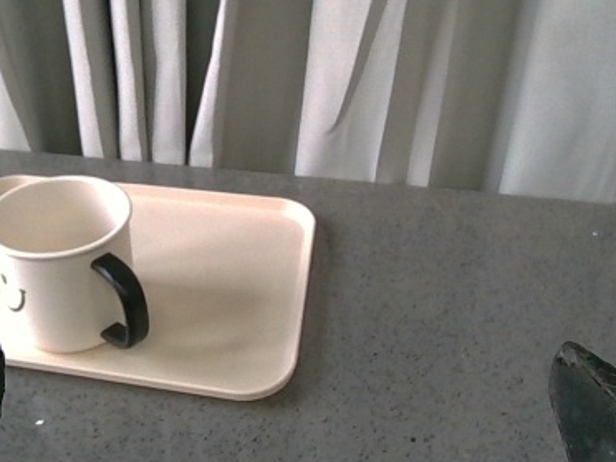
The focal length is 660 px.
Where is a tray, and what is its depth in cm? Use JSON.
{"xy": [221, 257], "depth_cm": 52.8}
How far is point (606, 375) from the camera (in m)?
0.089
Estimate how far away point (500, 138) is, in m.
0.599
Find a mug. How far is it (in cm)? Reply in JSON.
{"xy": [55, 232], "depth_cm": 47.0}
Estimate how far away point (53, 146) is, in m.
0.711
